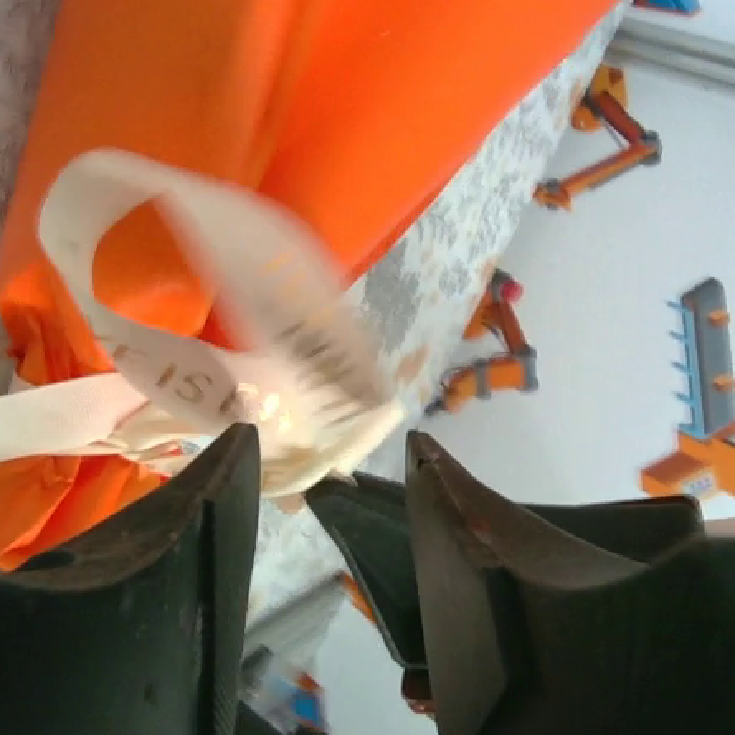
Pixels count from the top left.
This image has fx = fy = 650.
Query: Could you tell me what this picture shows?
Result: A dark gripper is close to a pale, lettered ribbon tied around gathered bright orange material, with several orange robot arms in the background.
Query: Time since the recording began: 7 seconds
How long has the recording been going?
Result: The recording has been going for 7 seconds.
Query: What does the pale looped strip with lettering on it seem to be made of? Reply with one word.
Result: Fabric
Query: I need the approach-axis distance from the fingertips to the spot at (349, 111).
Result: About 10.0 cm.
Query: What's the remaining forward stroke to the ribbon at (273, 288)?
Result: About 2.9 cm.
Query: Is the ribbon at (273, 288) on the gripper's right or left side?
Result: Left.
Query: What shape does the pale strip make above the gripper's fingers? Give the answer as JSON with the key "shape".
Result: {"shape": "loop"}
